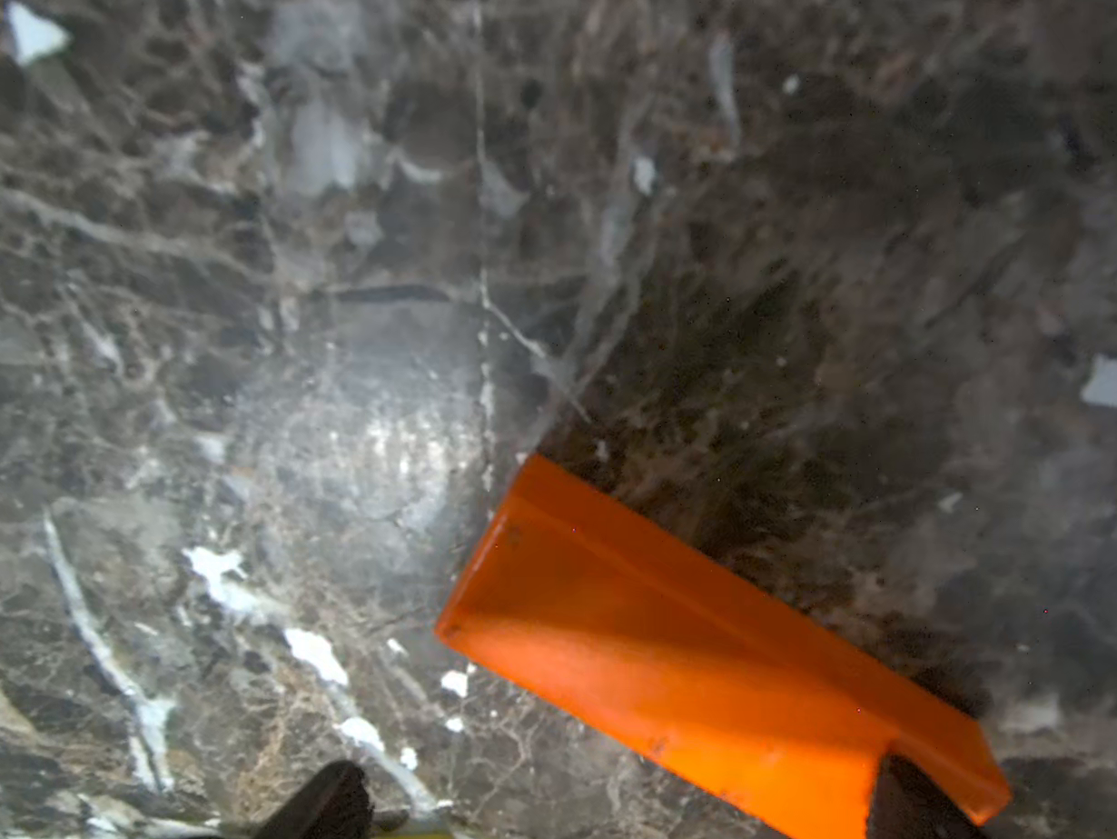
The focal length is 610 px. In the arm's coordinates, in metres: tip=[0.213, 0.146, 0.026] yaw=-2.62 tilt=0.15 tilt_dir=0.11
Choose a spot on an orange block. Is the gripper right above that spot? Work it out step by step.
Orange block: pixel (684, 664)
Where the gripper would land: (613, 757)
Error right in the picture ≈ 0.011 m
Error up in the picture ≈ 0.019 m
Picture right, in the arm's axes = (cos(yaw), sin(yaw)) = (cos(-2.62), sin(-2.62)) = (-0.867, -0.498)
Picture up, in the arm's axes = (-sin(yaw), cos(yaw)) = (0.498, -0.867)
Move = error right · picture right + error up · picture up = 0.011 · (-0.867, -0.498) + 0.019 · (0.498, -0.867) = (0.000, -0.022) m
New position = tip + move = (0.213, 0.146) + (0.000, -0.022) = (0.213, 0.124) m
Length of the move = √(0.000² + (-0.022)²) = 0.022 m
Lined up (within 0.02 m)? 0.022 ≥ 0.02, so no
